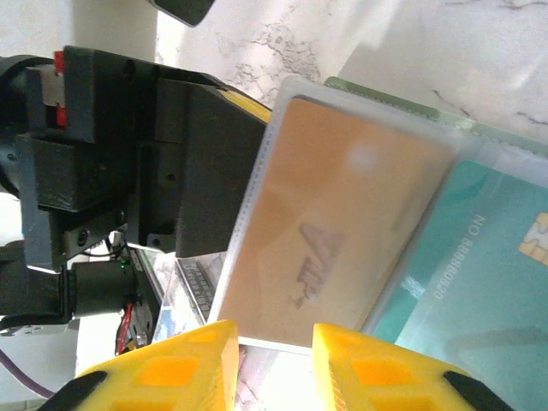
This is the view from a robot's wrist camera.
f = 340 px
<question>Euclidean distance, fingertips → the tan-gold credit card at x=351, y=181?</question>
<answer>Looks like 4.9 centimeters.</answer>
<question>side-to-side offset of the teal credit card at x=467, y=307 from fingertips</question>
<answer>My estimate is 5.3 centimeters to the right.</answer>
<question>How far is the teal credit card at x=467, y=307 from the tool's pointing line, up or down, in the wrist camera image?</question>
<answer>That's 0.8 centimeters up, gripper frame.</answer>
